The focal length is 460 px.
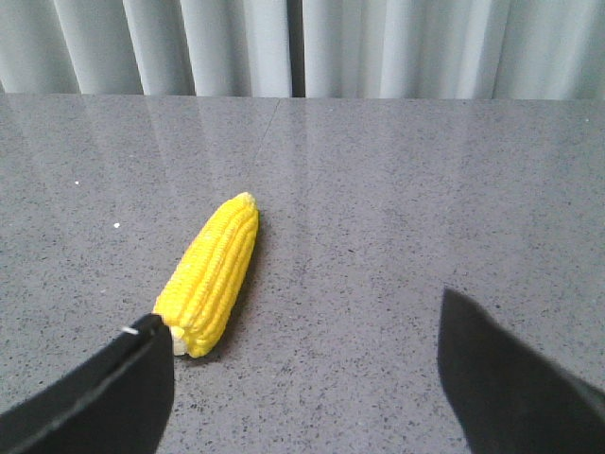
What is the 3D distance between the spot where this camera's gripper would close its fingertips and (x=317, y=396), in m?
0.203

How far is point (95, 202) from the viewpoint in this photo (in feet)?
1.626

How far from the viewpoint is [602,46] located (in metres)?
0.643

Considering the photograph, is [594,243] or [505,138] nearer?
[594,243]

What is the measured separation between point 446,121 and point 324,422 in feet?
1.520

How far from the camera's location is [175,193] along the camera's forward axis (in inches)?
19.91

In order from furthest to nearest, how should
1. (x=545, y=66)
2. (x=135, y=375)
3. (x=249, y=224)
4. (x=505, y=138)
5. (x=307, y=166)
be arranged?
(x=545, y=66)
(x=505, y=138)
(x=307, y=166)
(x=249, y=224)
(x=135, y=375)

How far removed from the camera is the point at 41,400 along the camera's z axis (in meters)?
0.077

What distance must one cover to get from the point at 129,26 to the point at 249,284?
1.636ft

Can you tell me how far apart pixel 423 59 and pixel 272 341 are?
51.6 cm

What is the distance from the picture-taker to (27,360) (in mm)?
330

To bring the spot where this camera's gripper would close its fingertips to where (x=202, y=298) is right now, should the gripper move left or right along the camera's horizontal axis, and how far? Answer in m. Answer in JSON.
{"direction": "left", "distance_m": 0.068}

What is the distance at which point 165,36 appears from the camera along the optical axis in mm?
712

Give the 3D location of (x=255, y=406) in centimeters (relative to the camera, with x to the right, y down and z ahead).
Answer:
(-2.8, 12.1, 29.8)

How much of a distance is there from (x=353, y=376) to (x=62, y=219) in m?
0.332

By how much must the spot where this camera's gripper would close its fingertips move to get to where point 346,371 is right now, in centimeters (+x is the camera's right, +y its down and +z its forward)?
(2.9, 7.3, 19.9)

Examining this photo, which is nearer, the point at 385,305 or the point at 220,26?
the point at 385,305

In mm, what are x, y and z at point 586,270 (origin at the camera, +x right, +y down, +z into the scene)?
(235, 45, 385)

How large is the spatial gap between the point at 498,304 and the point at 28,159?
1.823 feet

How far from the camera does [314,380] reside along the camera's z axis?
12.25 inches

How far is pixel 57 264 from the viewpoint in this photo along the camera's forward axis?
1.354 ft

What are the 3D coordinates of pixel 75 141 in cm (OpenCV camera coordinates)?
(-29.6, -9.9, 62.0)

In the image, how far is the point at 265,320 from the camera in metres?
0.355

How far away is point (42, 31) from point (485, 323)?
83.7 centimetres

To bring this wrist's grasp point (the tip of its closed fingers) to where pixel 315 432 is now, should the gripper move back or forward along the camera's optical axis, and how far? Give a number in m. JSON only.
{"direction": "forward", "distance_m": 0.165}

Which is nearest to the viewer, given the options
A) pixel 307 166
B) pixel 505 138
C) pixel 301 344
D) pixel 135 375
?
pixel 135 375

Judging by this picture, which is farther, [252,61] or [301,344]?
[252,61]
